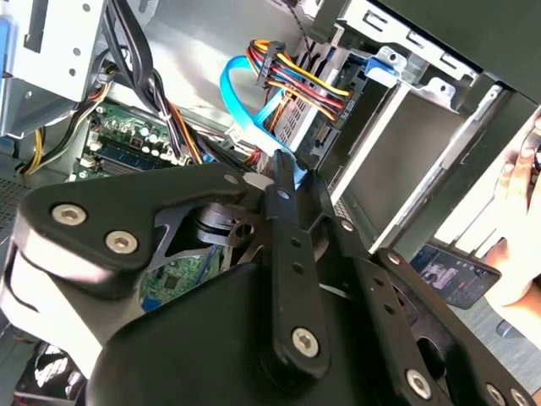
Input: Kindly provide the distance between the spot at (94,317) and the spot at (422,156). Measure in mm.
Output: 232 mm
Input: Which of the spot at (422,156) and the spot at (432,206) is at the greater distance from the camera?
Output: The spot at (422,156)
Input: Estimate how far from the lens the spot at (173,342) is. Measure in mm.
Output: 60 mm
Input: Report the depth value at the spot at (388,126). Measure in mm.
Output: 301 mm
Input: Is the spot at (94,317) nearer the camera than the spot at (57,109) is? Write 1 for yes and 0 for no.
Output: 1
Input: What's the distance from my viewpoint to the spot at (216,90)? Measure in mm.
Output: 325 mm
